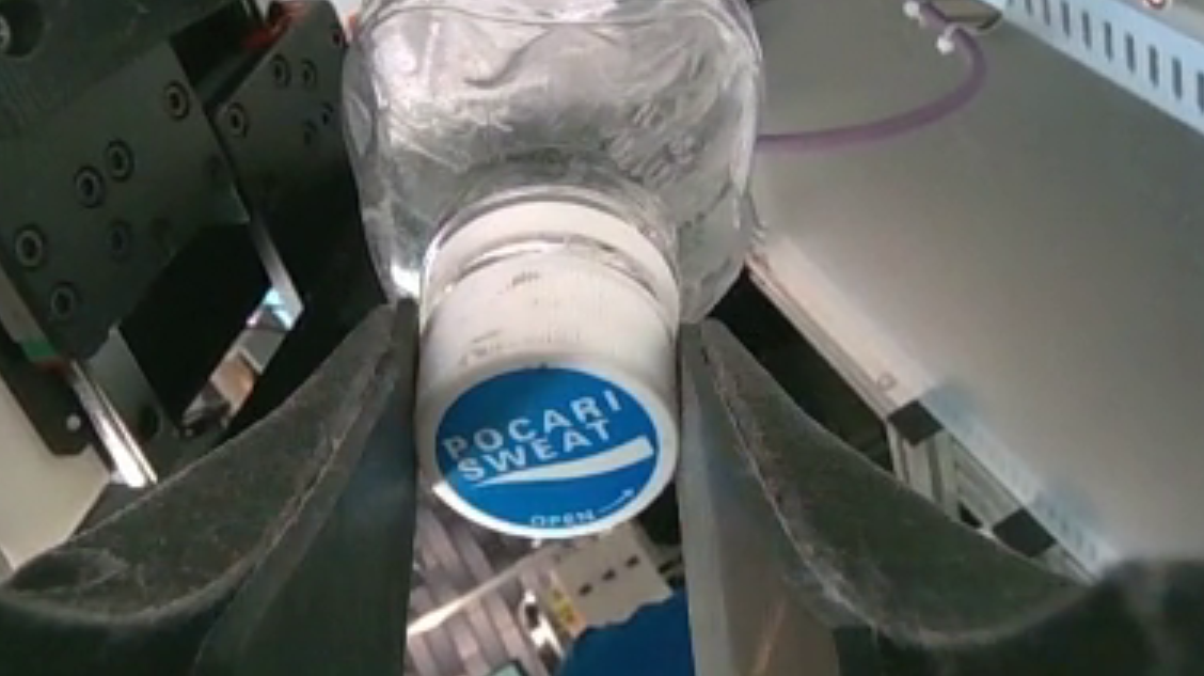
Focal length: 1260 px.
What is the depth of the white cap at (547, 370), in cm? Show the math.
True size ≈ 3.7 cm
Opposite edges: (547, 200), (547, 536)
Size in pixels = 536 - 200 = 336 px
Depth = focal length * true size / size in pixels = 1260 * 3.7 / 336 = 13.9 cm
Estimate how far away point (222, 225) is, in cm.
22.0
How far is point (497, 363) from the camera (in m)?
0.13
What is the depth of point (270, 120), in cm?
23.2
